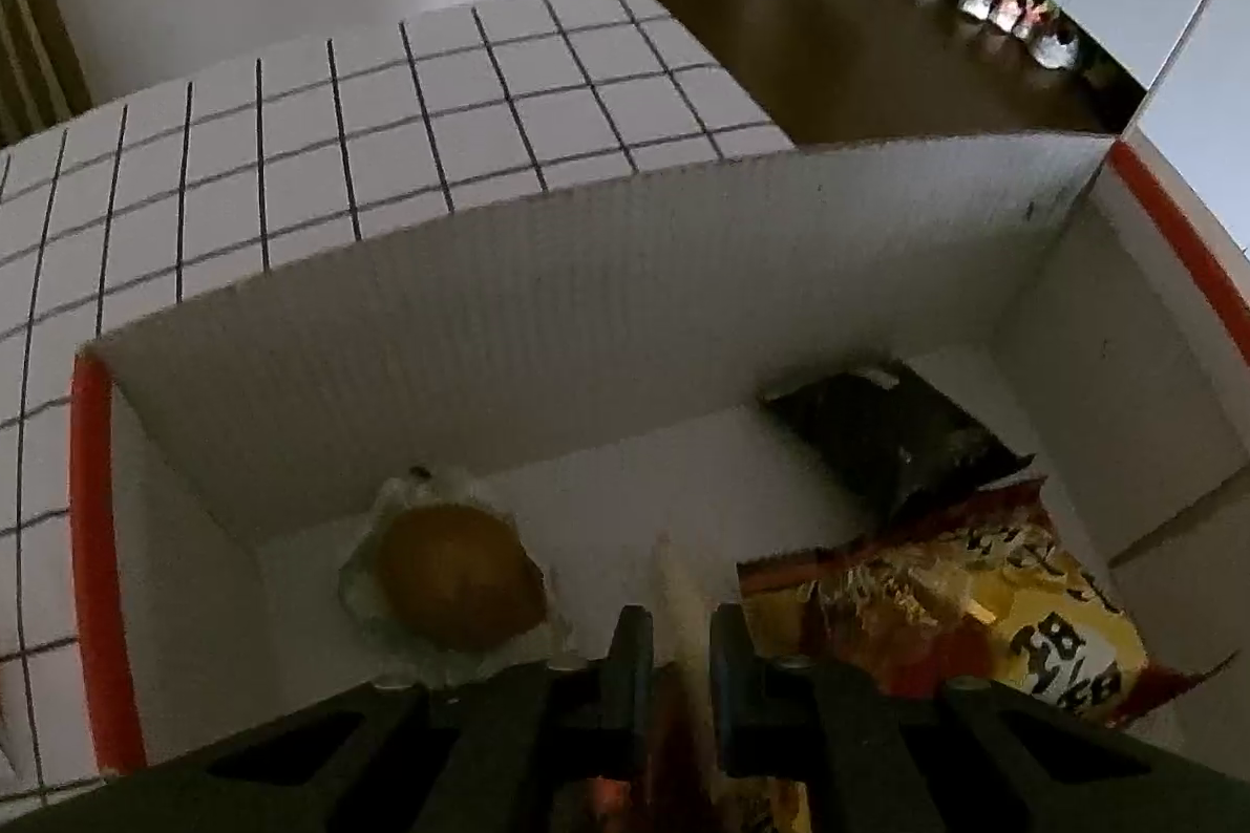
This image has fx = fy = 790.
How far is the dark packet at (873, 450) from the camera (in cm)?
24.8
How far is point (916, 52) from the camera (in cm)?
173.6
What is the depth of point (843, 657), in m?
0.20
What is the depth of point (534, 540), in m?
0.24
